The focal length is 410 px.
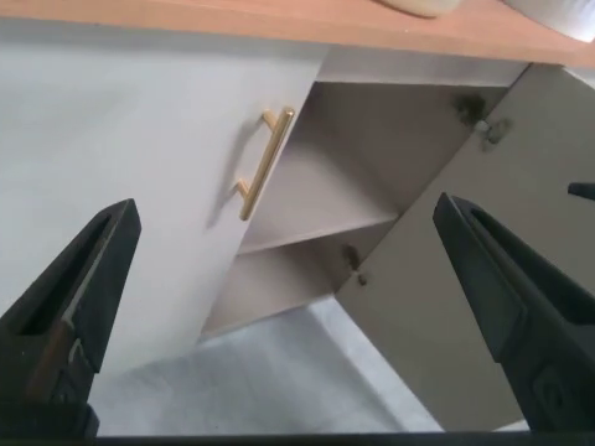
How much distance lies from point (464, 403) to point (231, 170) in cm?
69.5

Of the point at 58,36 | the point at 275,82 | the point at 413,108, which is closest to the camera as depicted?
the point at 58,36

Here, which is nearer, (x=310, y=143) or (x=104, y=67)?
(x=104, y=67)

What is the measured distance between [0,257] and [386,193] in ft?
2.206

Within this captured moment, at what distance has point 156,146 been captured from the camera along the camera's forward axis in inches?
12.49

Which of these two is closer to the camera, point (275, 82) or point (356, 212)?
point (275, 82)

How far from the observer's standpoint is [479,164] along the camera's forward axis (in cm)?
67.2

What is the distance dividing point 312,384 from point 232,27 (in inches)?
32.99

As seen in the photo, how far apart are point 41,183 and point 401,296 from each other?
28.25 inches

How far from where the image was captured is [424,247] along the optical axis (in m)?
0.781

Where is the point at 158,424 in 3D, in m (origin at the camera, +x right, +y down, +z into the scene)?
(-0.266, 0.383, 0.742)

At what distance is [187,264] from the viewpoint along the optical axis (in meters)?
0.499

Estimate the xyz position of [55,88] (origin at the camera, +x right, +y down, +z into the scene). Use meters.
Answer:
(-0.145, -0.081, 0.230)

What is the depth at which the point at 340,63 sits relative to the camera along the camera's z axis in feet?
1.213

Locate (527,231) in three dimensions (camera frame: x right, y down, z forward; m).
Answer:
(0.347, 0.012, 0.650)

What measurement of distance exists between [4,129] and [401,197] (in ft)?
2.245

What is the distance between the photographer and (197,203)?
41.3cm

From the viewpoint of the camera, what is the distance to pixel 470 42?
39.2cm

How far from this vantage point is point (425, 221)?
30.01 inches

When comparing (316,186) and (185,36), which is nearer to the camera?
(185,36)

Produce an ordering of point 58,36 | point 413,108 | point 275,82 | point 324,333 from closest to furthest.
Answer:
point 58,36
point 275,82
point 413,108
point 324,333

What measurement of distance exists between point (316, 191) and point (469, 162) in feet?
0.839

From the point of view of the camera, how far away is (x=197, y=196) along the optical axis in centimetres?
40.4
